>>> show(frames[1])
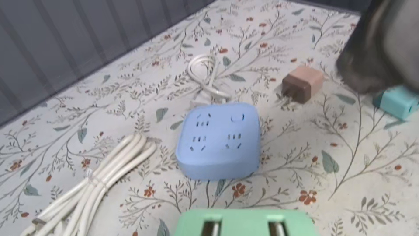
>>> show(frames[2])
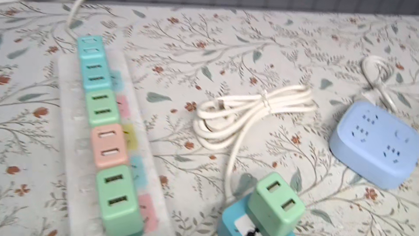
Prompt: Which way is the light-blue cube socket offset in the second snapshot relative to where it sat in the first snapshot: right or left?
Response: Right.

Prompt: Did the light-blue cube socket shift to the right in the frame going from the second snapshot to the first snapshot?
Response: No.

